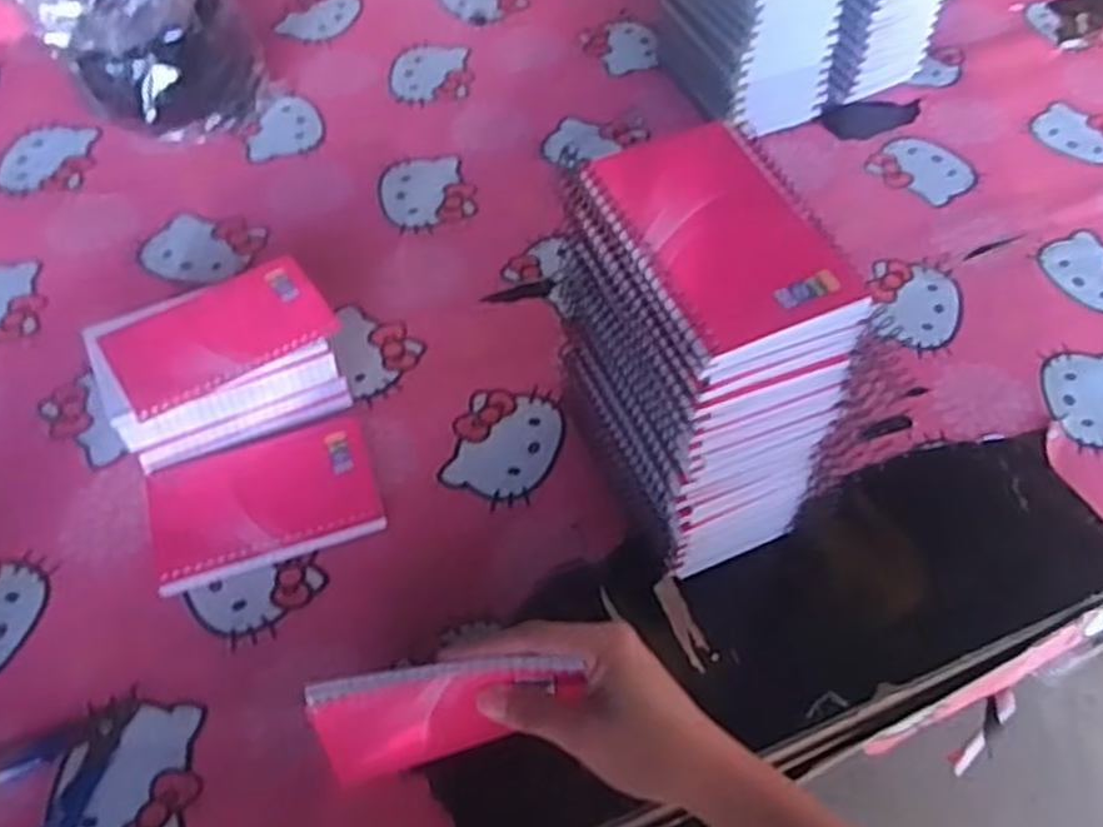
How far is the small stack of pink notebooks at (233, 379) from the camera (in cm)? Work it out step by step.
Opposite edges: (103, 406), (337, 324)
True span ≈ 15.8 cm
Span in the image = √((337 - 103)² + (406 - 324)²) = 248 px
Focal length ≈ 940 px
Distance = focal length × true span / span in the image = 940 × 15.8 / 248 = 59.9 cm
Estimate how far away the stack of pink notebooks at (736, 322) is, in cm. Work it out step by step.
Opposite edges: (710, 122), (710, 570)
True span ≈ 24.7 cm
Span in the image = 570 - 122 = 448 px
Distance = focal length × true span / span in the image = 940 × 24.7 / 448 = 51.8 cm
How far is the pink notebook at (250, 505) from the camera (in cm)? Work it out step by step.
Opposite edges: (150, 540), (374, 472)
True span ≈ 14.1 cm
Span in the image = √((374 - 150)² + (540 - 472)²) = 234 px
Distance = focal length × true span / span in the image = 940 × 14.1 / 234 = 56.6 cm
